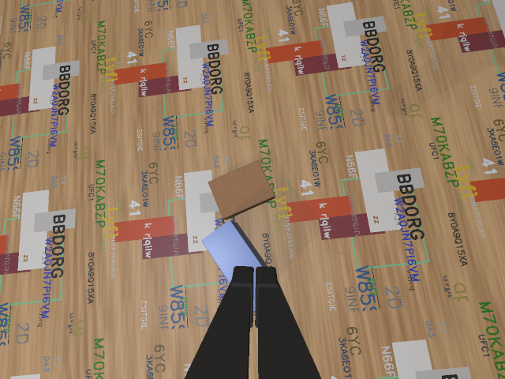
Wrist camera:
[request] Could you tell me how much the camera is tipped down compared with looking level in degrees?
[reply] 79°.
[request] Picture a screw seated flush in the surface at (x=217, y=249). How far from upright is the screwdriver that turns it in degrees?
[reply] 0°.
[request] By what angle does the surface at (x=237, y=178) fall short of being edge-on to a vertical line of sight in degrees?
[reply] 90°.
